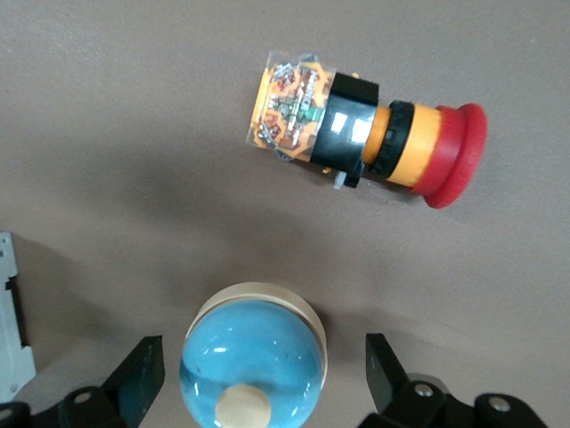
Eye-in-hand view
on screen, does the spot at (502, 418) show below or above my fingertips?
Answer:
Below.
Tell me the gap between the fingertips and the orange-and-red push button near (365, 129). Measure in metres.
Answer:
0.11 m.
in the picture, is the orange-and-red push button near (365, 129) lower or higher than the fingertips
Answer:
Higher.
